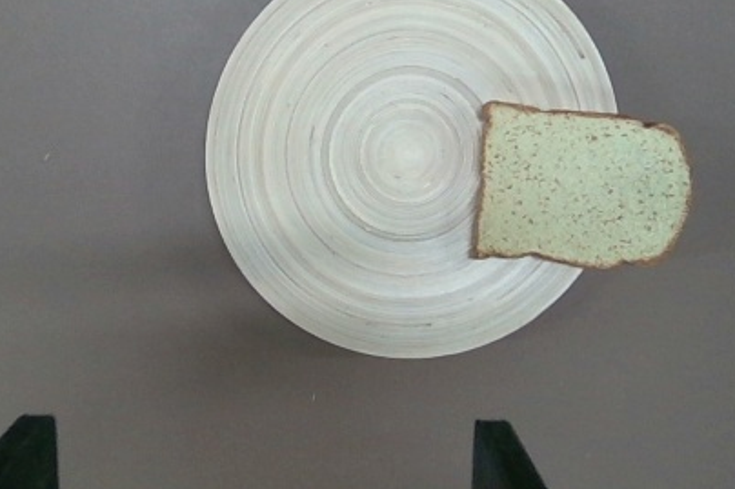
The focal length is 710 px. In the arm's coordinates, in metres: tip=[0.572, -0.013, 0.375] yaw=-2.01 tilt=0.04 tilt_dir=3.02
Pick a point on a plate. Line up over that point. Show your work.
Plate: at (353, 89)
Where the gripper would land: (293, 187)
Error right in the image ≈ 0.047 m
Error up in the image ≈ 0.071 m
Image right, in the arm's axes = (cos(yaw), sin(yaw)) = (cos(-2.01), sin(-2.01)) = (-0.425, -0.905)
Image up, in the arm's axes = (-sin(yaw), cos(yaw)) = (0.905, -0.425)
Move = error right × image right + error up × image up = 0.047 × (-0.425, -0.905) + 0.071 × (0.905, -0.425) = (0.044, -0.073) m
Goal = tip + move = (0.572, -0.013) + (0.044, -0.073) = (0.616, -0.086) m
Distance to move = √(0.044² + (-0.073)²) = 0.085 m
Lined up already (within 0.02 m)? 0.085 ≥ 0.02, so no
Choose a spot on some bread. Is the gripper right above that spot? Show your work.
Bread: at (584, 189)
Where the gripper would land: (293, 187)
Error right in the image ≈ 0.205 m
Error up in the image ≈ -0.002 m
Image right, in the arm's axes = (cos(yaw), sin(yaw)) = (cos(-2.01), sin(-2.01)) = (-0.425, -0.905)
Image up, in the arm's axes = (-sin(yaw), cos(yaw)) = (0.905, -0.425)
Move = error right × image right + error up × image up = 0.205 × (-0.425, -0.905) + (-0.002) × (0.905, -0.425) = (-0.089, -0.185) m
Goal = tip + move = (0.572, -0.013) + (-0.089, -0.185) = (0.483, -0.198) m
Distance to move = √((-0.089)² + (-0.185)²) = 0.205 m
Lined up (within 0.02 m)? 0.205 ≥ 0.02, so no
